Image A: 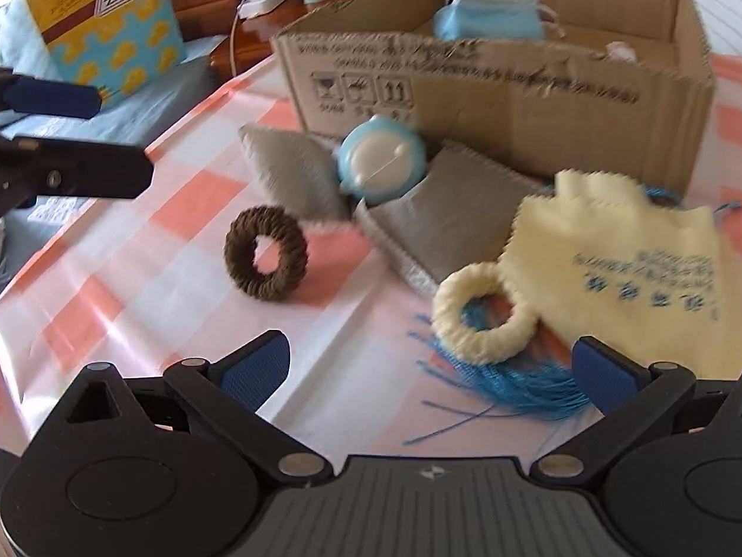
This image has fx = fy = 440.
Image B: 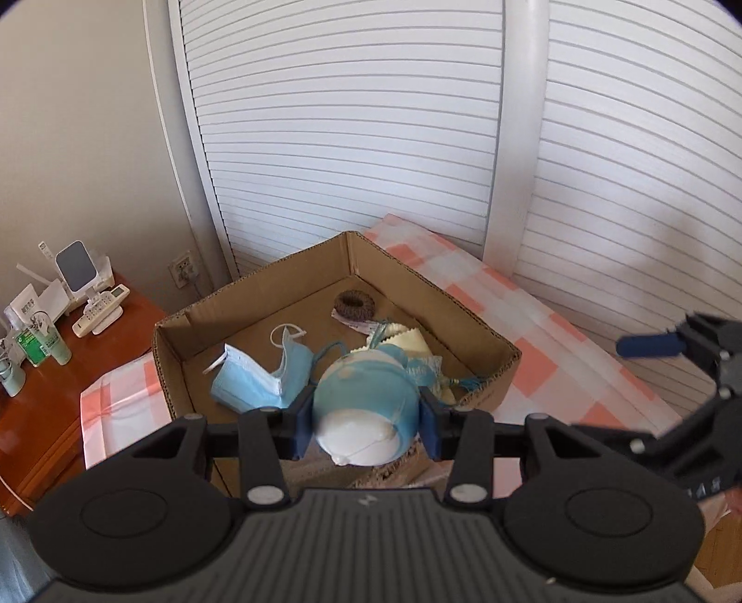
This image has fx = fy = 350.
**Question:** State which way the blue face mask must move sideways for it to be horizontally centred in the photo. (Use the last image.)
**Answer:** Right

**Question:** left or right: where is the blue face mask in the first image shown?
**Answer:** Right

